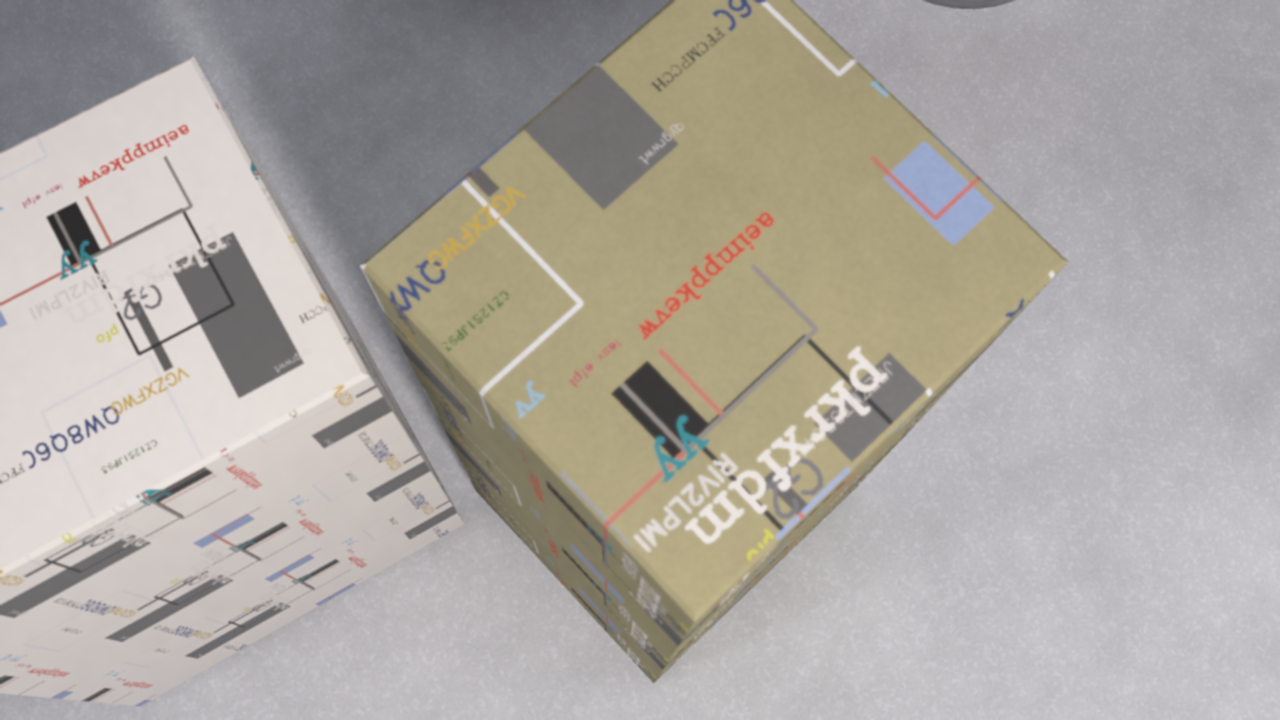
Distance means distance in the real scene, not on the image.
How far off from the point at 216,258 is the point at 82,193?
0.025 meters

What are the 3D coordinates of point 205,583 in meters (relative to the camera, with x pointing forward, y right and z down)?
(0.306, -0.088, 0.045)

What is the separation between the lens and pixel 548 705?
1.275ft

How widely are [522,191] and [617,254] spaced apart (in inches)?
0.66

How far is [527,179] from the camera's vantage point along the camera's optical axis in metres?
0.218

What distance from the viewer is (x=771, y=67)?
0.732 ft

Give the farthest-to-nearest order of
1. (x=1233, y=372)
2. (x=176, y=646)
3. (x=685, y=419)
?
(x=1233, y=372)
(x=176, y=646)
(x=685, y=419)

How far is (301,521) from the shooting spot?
0.993 ft

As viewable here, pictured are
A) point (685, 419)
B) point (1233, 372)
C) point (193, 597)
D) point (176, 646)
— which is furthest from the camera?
point (1233, 372)

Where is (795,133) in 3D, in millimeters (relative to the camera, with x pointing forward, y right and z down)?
(221, 23, -33)

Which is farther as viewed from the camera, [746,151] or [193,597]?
[193,597]

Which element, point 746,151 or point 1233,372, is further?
point 1233,372

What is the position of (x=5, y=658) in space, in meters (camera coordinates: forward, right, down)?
(0.276, -0.116, 0.055)

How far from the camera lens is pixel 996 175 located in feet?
1.404

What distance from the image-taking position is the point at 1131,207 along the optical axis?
0.426 metres

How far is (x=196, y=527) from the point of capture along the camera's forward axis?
0.266 metres

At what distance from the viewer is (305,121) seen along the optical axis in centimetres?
42.8

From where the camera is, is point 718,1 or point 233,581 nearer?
point 718,1

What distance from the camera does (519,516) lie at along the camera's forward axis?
1.097ft

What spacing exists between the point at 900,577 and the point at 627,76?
21.4cm

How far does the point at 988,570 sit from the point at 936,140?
8.08 inches

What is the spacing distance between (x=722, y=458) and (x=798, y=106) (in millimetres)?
54

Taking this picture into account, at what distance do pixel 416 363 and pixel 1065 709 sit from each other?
0.717ft
